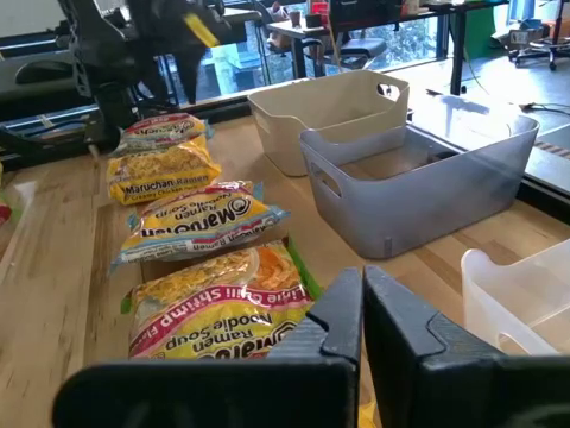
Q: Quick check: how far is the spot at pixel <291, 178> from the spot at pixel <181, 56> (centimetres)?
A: 21.3
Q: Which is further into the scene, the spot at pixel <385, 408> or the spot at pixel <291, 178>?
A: spot at pixel <291, 178>
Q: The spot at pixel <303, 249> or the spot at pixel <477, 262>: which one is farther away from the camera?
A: spot at pixel <303, 249>
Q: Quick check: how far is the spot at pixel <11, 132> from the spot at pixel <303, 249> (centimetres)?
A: 53.6
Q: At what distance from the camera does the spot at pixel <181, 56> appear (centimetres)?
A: 50.9
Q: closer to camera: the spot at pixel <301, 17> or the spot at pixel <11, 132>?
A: spot at pixel <11, 132>
